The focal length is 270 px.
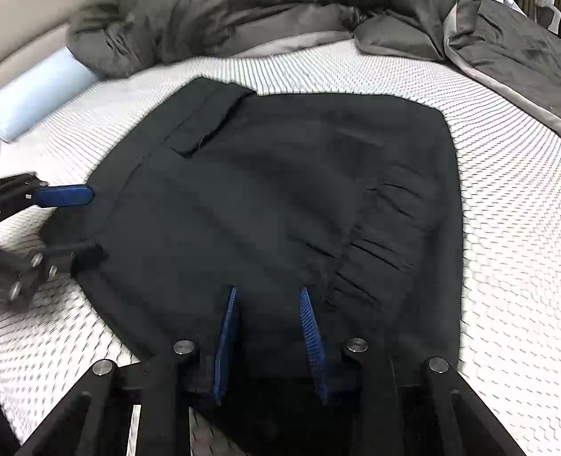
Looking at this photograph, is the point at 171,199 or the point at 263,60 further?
the point at 263,60

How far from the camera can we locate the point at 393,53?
0.430 m

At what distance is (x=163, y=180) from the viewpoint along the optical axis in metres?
0.203

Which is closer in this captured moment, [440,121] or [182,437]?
[182,437]

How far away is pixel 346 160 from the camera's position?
0.619 ft

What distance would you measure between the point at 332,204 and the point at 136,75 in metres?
0.630

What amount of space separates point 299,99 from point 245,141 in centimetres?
7.6

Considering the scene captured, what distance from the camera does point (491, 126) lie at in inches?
10.94

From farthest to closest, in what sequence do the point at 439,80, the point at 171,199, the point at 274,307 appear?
the point at 439,80, the point at 171,199, the point at 274,307

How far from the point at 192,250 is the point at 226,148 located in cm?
9.1

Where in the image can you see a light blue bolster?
[34,95]

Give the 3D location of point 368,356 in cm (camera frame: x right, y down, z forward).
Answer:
(2.6, 3.7, 7.1)

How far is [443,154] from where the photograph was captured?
194 millimetres

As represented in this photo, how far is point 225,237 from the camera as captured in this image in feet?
0.549

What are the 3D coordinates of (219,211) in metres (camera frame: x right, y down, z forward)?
(-0.040, -0.011, 0.179)

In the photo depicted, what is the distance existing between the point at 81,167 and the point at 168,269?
10.97 inches

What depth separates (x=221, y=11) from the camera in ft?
1.383

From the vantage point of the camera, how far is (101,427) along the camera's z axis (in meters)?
0.041
